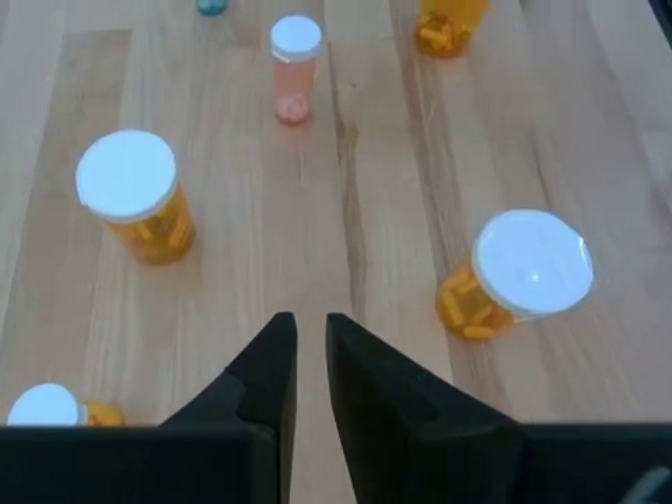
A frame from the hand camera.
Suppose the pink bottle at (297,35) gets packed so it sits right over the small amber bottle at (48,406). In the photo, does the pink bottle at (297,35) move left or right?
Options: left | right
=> left
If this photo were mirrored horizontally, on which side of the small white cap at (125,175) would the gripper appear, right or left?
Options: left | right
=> left
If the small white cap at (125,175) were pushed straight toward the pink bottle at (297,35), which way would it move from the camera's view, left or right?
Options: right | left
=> right
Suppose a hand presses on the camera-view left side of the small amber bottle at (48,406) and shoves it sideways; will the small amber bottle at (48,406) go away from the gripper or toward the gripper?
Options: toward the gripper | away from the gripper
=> toward the gripper
